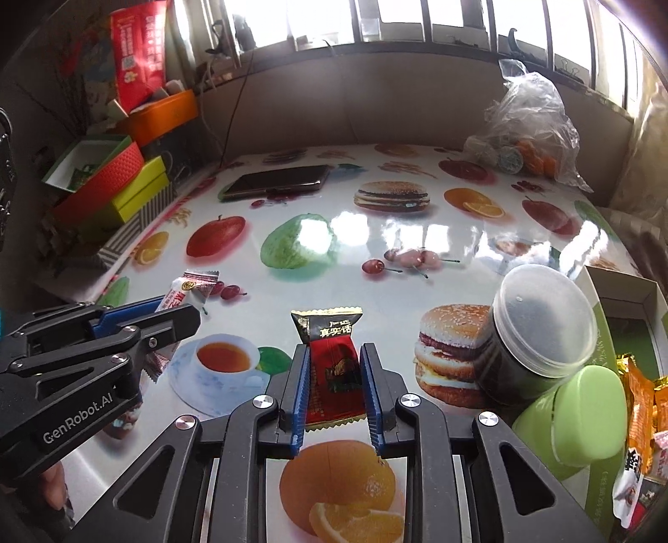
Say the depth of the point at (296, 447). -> 0.063 m
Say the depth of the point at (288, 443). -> 0.062 m
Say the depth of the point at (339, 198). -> 0.317 m
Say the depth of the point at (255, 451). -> 0.053 m
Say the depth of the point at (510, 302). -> 0.108 m
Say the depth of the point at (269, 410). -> 0.071 m
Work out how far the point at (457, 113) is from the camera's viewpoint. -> 0.403 m
